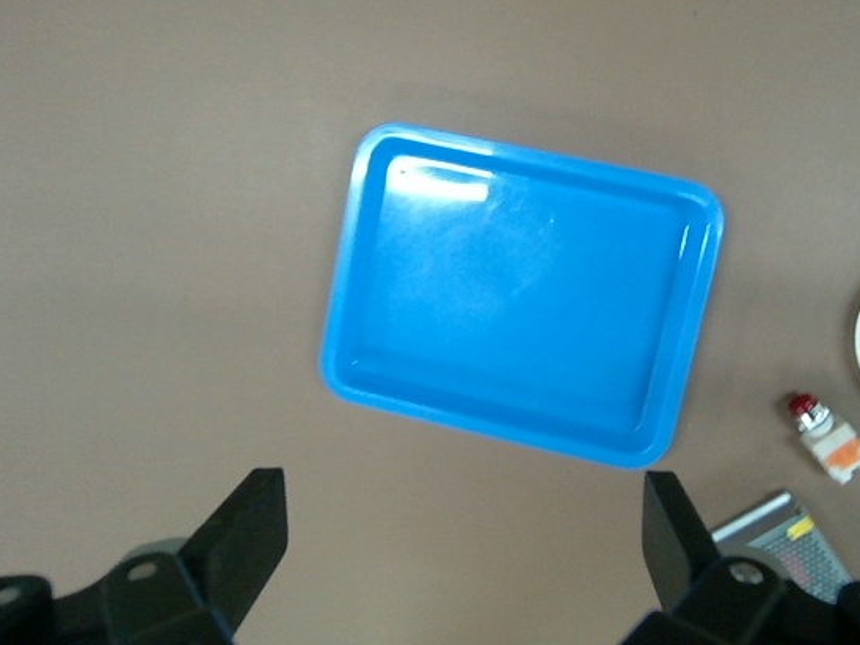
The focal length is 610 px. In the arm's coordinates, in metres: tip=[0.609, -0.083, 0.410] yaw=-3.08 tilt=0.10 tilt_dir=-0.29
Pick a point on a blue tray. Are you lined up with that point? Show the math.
Blue tray: pixel (520, 292)
Spot straight below the gripper: (535, 317)
Error right in the picture ≈ -0.015 m
Error up in the picture ≈ 0.024 m
Picture right, in the arm's axes = (cos(yaw), sin(yaw)) = (cos(-3.08), sin(-3.08)) = (-0.998, -0.062)
Picture up, in the arm's axes = (-sin(yaw), cos(yaw)) = (0.062, -0.998)
Move = error right × picture right + error up × picture up = -0.015 × (-0.998, -0.062) + 0.024 × (0.062, -0.998) = (0.016, -0.023) m
Target = tip + move = (0.609, -0.083) + (0.016, -0.023) = (0.625, -0.106) m
Length of the move = √(0.016² + (-0.023)²) = 0.028 m
Lined up (within 0.02 m)? 0.028 ≥ 0.02, so no
